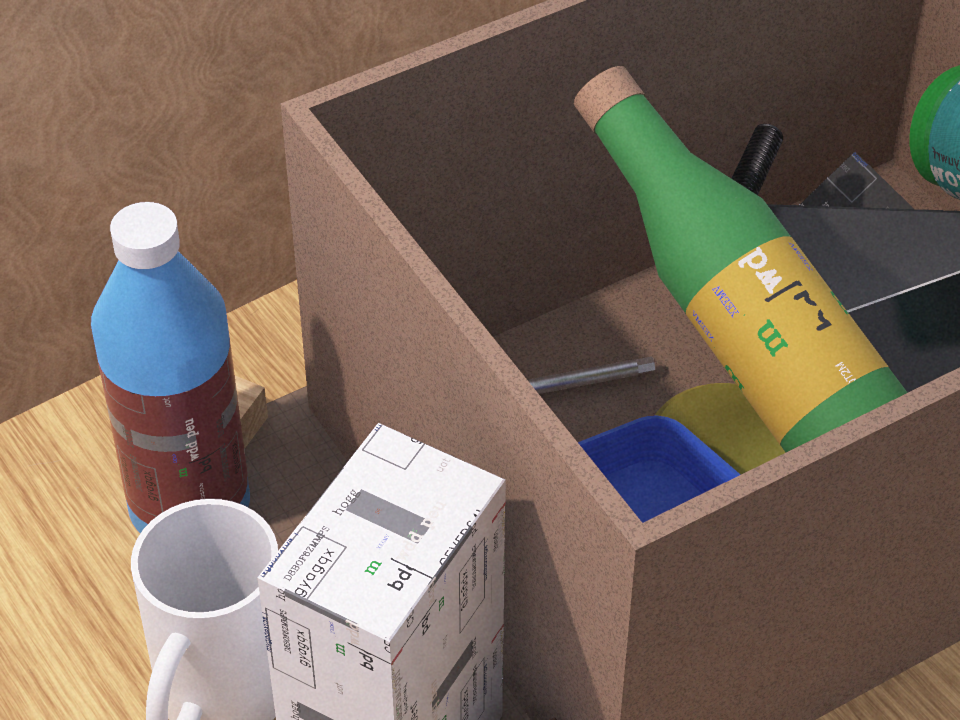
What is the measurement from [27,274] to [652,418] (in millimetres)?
679

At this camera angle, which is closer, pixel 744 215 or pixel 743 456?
pixel 744 215

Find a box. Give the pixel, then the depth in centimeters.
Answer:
(391, 592), 86.8 centimeters

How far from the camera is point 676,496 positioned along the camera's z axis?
1.076 m

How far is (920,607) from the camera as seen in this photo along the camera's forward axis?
102.2 cm

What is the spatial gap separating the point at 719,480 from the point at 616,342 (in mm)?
162

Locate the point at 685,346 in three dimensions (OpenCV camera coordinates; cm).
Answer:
(11.4, -0.7, 120.0)

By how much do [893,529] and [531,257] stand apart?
302mm

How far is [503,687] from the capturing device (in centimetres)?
105.7

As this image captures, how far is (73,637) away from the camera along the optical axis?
107.7cm

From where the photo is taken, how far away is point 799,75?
46.99 inches

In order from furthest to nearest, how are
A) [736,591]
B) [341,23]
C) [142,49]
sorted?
[341,23] → [142,49] → [736,591]

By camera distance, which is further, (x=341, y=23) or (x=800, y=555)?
(x=341, y=23)

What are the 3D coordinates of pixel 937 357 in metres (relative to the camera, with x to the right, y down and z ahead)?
(0.219, -0.001, 1.037)

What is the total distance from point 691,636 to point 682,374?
0.963ft

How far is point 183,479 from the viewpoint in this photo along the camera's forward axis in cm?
106.9

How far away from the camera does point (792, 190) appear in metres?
1.265

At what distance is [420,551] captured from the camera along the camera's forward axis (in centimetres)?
88.2
